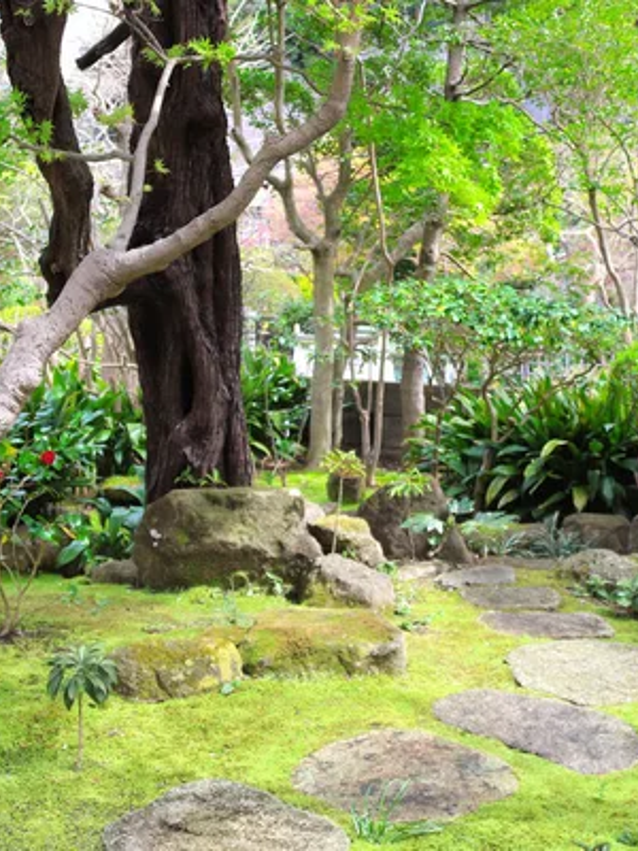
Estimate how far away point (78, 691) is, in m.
2.98
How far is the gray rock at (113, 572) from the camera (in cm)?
553.7
